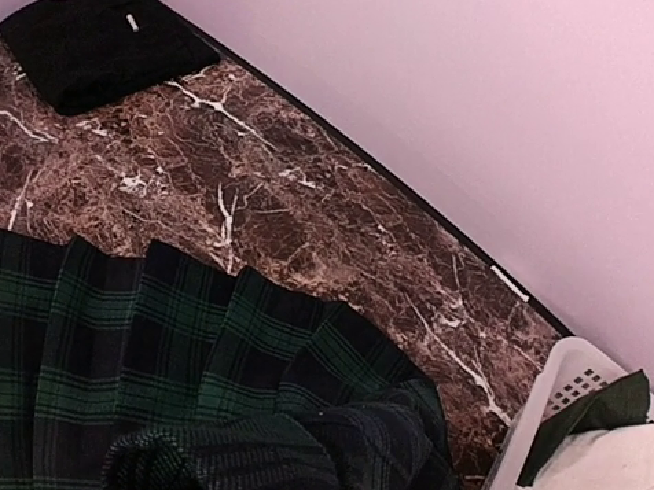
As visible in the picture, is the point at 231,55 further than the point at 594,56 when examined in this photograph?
Yes

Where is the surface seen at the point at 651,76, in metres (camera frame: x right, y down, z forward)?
(0.292, -0.155, 0.336)

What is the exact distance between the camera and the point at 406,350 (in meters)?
0.440

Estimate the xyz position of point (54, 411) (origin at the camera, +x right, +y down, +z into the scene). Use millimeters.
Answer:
(-206, 123, 298)

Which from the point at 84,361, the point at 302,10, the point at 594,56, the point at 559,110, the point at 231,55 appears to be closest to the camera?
the point at 84,361

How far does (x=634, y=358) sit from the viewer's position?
0.488 meters

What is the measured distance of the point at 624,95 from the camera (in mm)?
363

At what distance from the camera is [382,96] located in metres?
0.548

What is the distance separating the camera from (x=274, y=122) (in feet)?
1.877

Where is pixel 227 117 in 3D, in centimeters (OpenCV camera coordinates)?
(-12.2, -15.8, 55.7)

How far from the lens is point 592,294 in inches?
19.32

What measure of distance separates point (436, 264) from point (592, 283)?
19.0cm

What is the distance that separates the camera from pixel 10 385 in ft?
0.966

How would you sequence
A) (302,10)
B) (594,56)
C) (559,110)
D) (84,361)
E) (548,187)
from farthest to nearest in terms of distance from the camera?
(302,10) → (548,187) → (559,110) → (594,56) → (84,361)

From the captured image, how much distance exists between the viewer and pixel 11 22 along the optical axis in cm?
53.5

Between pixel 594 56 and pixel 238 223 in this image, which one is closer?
pixel 594 56

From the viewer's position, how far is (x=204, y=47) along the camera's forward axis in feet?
1.976

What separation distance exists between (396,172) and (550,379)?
1.115ft

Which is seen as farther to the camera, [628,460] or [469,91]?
[469,91]

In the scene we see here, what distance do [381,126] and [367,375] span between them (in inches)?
12.57

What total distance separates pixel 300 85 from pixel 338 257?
27.5 cm

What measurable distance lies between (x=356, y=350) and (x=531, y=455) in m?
0.178

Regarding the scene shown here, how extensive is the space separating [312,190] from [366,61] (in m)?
0.171
